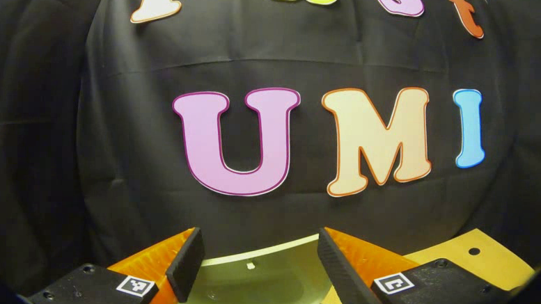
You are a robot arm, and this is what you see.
> Is pixel (230, 70) less than 30 cm away from where the picture was taken?
A: No
B: Yes
A
> Check if pixel (386, 277) is closer to camera than pixel (102, 41).
A: Yes
B: No
A
> From this vantage point, how far off is pixel (211, 51)?
A: 27.9 cm
B: 45.8 cm
B
> Is it pixel (351, 265) or pixel (237, 231) that's farther from the camera?
A: pixel (351, 265)
B: pixel (237, 231)
B
> what is distance of pixel (450, 156) to the camera
A: 27.8 cm
B: 53.7 cm
B
